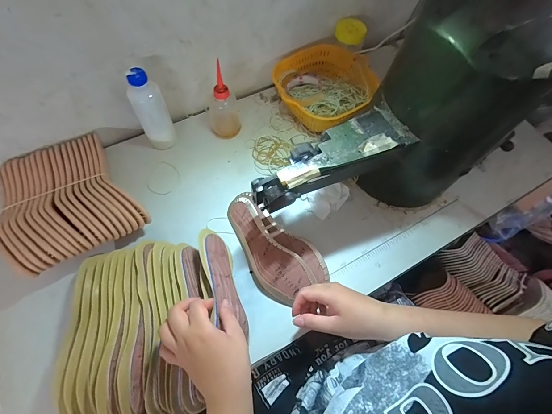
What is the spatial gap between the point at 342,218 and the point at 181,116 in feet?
1.39

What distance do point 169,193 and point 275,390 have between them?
411mm

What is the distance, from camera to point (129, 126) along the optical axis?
23.33 inches

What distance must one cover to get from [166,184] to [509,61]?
563 millimetres

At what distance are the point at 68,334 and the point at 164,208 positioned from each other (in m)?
0.25

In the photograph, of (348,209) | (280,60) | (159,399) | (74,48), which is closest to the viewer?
(159,399)

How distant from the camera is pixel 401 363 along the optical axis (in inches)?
11.46

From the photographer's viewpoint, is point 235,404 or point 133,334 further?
point 133,334

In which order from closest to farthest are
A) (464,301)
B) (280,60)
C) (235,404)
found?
(235,404), (280,60), (464,301)

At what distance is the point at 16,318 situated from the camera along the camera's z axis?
45.7 cm

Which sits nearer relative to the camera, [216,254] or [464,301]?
[216,254]

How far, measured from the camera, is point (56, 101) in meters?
0.49

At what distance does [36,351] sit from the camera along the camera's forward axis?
1.452 ft

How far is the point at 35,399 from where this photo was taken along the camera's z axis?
0.42 meters

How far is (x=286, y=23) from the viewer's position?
0.59 m

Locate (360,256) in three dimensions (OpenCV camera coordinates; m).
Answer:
(0.161, 0.094, 0.543)

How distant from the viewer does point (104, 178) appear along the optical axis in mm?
507

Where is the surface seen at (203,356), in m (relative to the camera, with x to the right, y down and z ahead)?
(-0.084, 0.175, 0.332)

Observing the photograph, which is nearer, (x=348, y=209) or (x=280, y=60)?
(x=348, y=209)

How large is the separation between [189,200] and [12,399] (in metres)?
0.39

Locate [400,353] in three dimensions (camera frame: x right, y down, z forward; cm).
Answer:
(13.1, 15.5, 29.9)

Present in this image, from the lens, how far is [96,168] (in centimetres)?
52.4

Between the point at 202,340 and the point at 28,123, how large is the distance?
481mm
